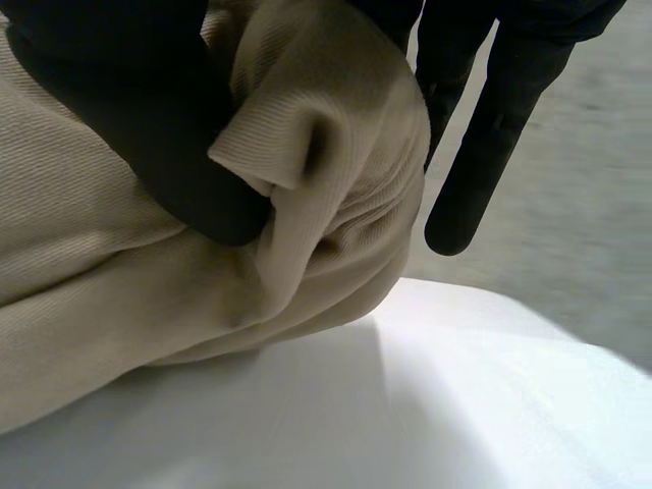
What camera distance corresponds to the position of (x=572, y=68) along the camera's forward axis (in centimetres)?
47.8

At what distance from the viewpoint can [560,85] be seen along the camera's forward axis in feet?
1.578
